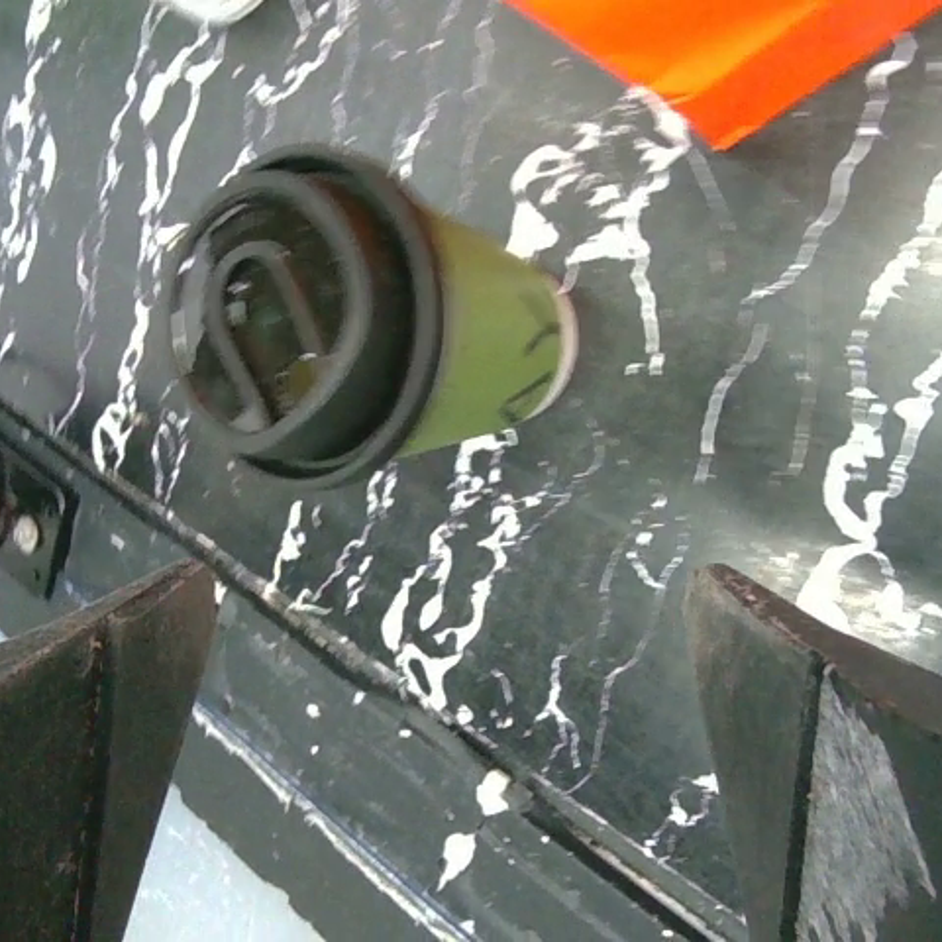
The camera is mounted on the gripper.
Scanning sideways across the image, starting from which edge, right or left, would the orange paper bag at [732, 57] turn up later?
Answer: left
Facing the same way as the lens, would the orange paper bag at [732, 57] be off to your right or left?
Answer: right
